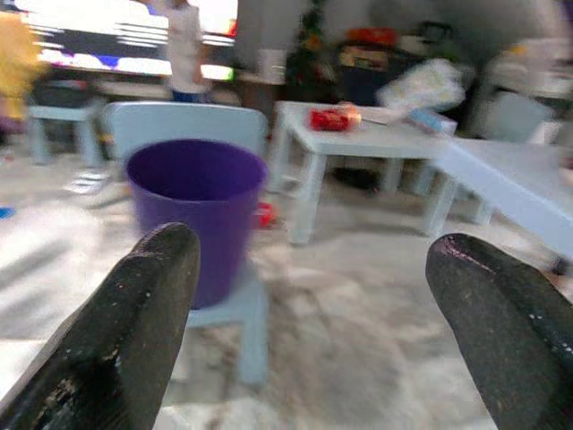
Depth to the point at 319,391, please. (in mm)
1000 millimeters
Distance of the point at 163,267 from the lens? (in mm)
73 millimeters
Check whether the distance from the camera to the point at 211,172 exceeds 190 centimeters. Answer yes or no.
No
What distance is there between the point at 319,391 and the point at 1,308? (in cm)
98.8 centimeters
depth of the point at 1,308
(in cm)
110.0 centimeters
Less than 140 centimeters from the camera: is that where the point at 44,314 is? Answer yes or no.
Yes
